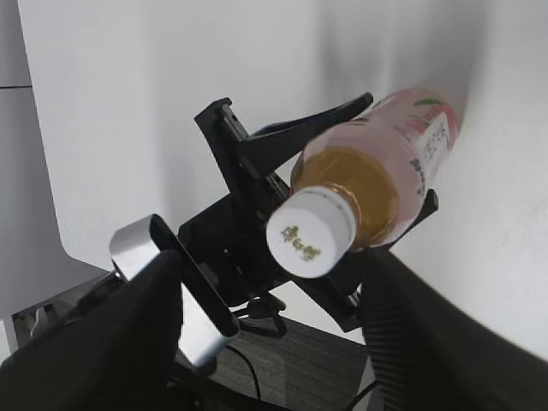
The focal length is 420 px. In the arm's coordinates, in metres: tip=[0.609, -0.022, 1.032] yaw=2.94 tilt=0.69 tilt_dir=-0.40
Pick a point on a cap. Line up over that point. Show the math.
Cap: pixel (309, 233)
Where the gripper would land: (297, 261)
Offset right in the image ≈ 0.003 m
Offset up in the image ≈ 0.010 m
Image right, in the arm's axes = (cos(yaw), sin(yaw)) = (cos(2.94), sin(2.94)) = (-0.980, 0.200)
Image up, in the arm's axes = (-sin(yaw), cos(yaw)) = (-0.200, -0.980)
Move = offset right × image right + offset up × image up = 0.003 × (-0.980, 0.200) + 0.010 × (-0.200, -0.980) = (-0.005, -0.009) m
New position = tip + move = (0.609, -0.022) + (-0.005, -0.009) = (0.604, -0.031) m
Length of the move = √((-0.005)² + (-0.009)²) = 0.010 m
Already lined up (within 0.02 m)? 0.010 < 0.02, so yes
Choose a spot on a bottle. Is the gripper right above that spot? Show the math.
Bottle: pixel (386, 167)
Where the gripper would land: (297, 261)
Offset right in the image ≈ 0.007 m
Offset up in the image ≈ 0.022 m
Image right, in the arm's axes = (cos(yaw), sin(yaw)) = (cos(2.94), sin(2.94)) = (-0.980, 0.200)
Image up, in the arm's axes = (-sin(yaw), cos(yaw)) = (-0.200, -0.980)
Move = offset right × image right + offset up × image up = 0.007 × (-0.980, 0.200) + 0.022 × (-0.200, -0.980) = (-0.011, -0.020) m
New position = tip + move = (0.609, -0.022) + (-0.011, -0.020) = (0.598, -0.042) m
Length of the move = √((-0.011)² + (-0.020)²) = 0.023 m
Lined up (within 0.02 m)? 0.023 ≥ 0.02, so no
